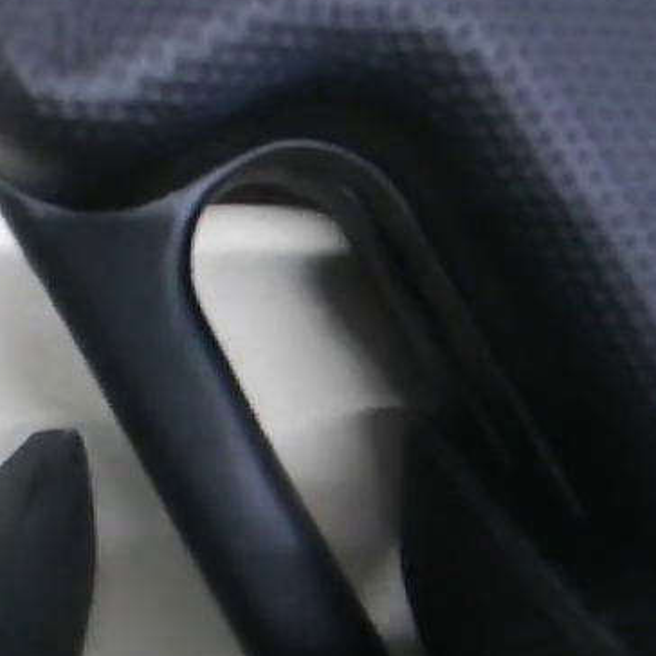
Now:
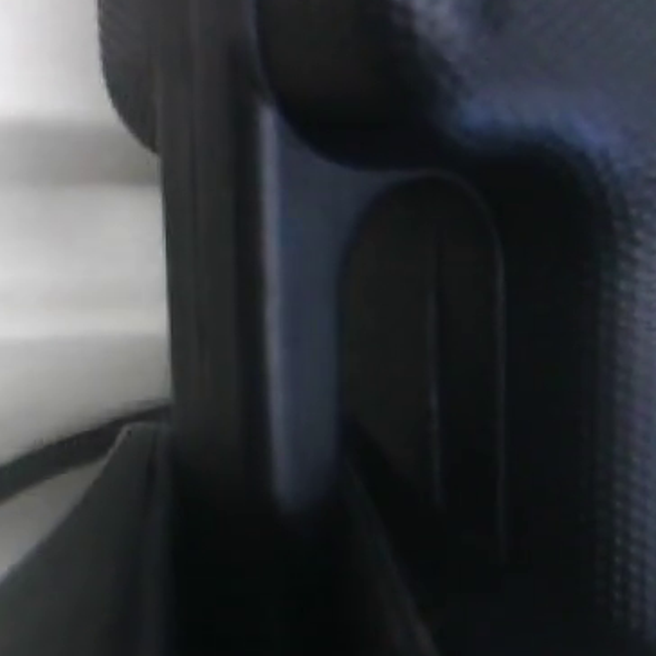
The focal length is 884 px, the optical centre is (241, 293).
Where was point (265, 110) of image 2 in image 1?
moved
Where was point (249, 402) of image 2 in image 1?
moved
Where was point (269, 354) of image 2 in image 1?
moved
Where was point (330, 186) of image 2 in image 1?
moved
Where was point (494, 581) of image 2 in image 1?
on the gripper
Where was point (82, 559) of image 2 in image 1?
on the gripper
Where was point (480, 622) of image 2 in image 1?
on the gripper
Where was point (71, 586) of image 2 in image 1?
on the gripper
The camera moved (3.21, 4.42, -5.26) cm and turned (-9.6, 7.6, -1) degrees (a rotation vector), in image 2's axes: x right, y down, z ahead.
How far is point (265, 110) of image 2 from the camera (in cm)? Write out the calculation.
In image 1: it moved, so can't triangulate
Depth by eye ≈ 8.7 cm
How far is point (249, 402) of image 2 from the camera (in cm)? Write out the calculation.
In image 1: it moved, so can't triangulate
Depth by eye ≈ 9.2 cm
